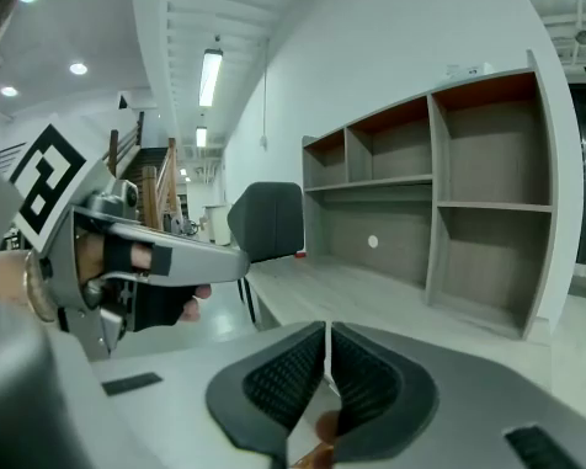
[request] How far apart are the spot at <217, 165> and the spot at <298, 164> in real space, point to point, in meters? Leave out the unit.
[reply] 4.05
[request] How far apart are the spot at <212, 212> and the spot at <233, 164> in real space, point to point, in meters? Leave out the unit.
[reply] 0.91
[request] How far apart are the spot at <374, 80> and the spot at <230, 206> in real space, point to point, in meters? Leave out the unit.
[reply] 3.27
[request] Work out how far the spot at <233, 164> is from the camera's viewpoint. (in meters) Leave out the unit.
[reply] 3.21
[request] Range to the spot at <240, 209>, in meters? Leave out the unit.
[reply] 0.90
